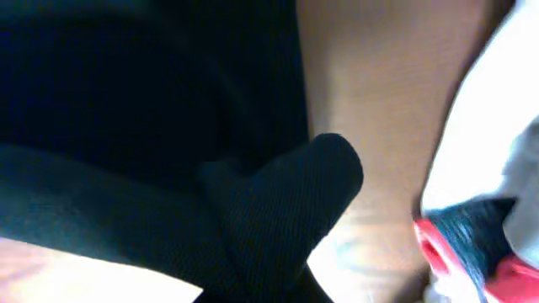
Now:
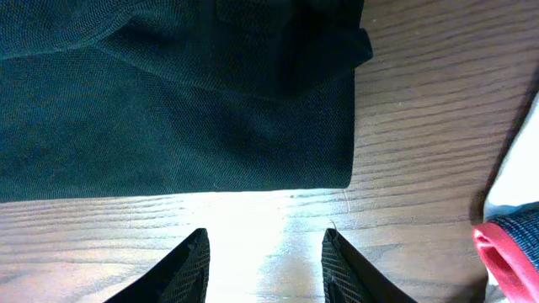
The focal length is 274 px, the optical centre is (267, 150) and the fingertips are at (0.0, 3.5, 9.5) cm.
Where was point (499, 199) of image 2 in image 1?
[430, 203]
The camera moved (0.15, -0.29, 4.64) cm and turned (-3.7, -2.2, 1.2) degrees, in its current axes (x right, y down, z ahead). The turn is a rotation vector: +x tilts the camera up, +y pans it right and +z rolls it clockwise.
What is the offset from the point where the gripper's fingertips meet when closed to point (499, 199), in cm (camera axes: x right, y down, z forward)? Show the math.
Match in image 1: (430, 203)
Lens distortion: small
Corrected for the turn = (430, 203) rotated by (3.7, 2.2, -1.2) degrees = (444, 182)
Disparity in x = 444 − 499 = -55 px
Pixels from centre = 444 − 267 = 177 px
Depth = (focal length × move right − pixels from centre × move ahead) ÷ disparity = (274 × 0.15 − 177 × 4.64) ÷ (-55) = (41.1 − 821.28) ÷ (-55) = -780.18 ÷ (-55) = 14.2 cm
Right of the camera ≈ 12.2 cm
Down from the camera ≈ 2.6 cm
Offset = (right, down, depth) − fingertips = (12.2, 2.6, 14.2) − (0.0, 3.5, 9.5) = (12.2, -0.9, 4.7) cm
Between the fingers? no
